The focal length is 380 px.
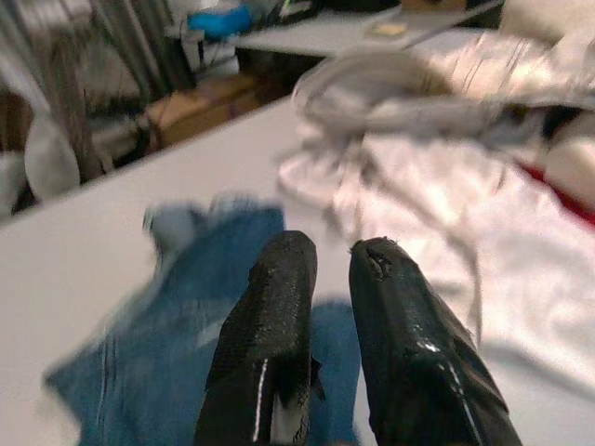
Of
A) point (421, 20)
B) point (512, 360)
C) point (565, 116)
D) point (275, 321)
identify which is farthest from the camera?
point (421, 20)

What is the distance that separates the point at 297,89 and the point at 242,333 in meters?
0.411

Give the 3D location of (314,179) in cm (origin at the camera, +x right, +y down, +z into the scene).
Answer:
(1.7, -5.0, 44.8)

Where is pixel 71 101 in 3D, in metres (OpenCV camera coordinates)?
(-0.646, -0.341, 1.063)

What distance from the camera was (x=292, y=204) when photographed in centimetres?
43.4

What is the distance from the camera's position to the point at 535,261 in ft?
0.874

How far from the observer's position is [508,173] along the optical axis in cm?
34.1

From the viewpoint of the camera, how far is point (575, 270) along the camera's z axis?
25.4 cm

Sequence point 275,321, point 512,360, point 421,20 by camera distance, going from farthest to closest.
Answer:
point 421,20, point 512,360, point 275,321

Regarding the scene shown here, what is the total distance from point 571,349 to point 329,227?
0.221m

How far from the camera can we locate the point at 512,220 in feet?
0.976

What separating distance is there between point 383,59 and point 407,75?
30mm

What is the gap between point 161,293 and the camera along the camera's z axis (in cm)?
32.4

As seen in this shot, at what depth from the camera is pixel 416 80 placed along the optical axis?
0.385 metres

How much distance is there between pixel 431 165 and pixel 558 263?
0.145 metres

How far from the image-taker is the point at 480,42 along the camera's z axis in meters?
0.483

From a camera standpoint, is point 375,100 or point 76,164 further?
point 76,164

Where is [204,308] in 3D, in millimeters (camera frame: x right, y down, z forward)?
(-75, 68, 298)

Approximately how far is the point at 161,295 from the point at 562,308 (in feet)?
0.982

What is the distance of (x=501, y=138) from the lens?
1.171ft

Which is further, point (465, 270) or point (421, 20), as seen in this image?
point (421, 20)

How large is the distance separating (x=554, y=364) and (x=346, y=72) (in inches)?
12.84

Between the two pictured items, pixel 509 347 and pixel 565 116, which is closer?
pixel 509 347
